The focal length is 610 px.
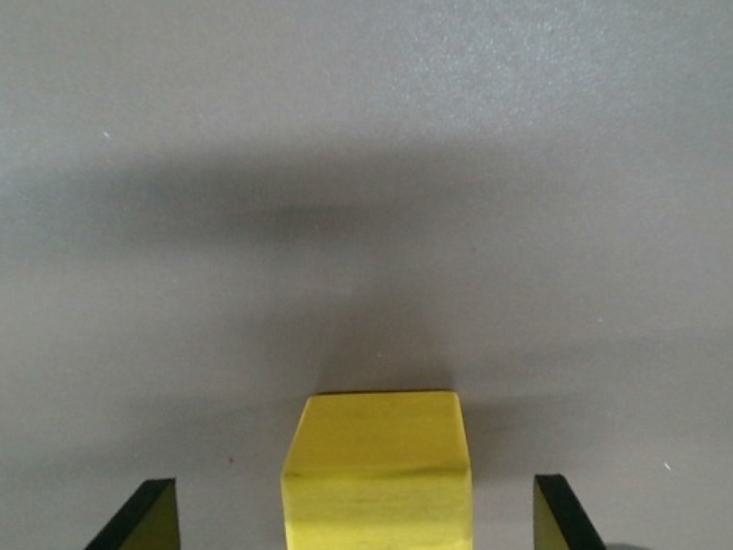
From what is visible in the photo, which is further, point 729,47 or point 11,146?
point 11,146

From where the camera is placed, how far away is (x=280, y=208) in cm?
19.1

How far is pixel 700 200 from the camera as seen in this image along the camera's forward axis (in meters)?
0.18

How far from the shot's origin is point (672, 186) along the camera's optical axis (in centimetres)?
18.0

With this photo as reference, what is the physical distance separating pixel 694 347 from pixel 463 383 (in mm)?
77

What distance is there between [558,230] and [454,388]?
0.06 m

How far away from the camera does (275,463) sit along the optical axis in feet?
0.70

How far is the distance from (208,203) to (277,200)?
0.071 feet

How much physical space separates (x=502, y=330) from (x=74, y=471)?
0.16m

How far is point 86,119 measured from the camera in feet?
0.62

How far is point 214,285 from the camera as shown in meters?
0.20

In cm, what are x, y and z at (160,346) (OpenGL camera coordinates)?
(-6.9, -2.4, -20.5)

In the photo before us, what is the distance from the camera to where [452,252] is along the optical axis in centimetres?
19.0

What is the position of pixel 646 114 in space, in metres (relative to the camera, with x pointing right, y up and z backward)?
(0.084, 0.048, -0.176)

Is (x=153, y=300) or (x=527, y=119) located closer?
(x=527, y=119)

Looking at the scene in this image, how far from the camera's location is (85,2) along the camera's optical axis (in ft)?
0.59

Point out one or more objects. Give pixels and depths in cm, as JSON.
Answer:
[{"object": "table", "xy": [393, 77], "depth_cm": 17.8}, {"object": "yellow block", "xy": [379, 528], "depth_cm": 16.2}]
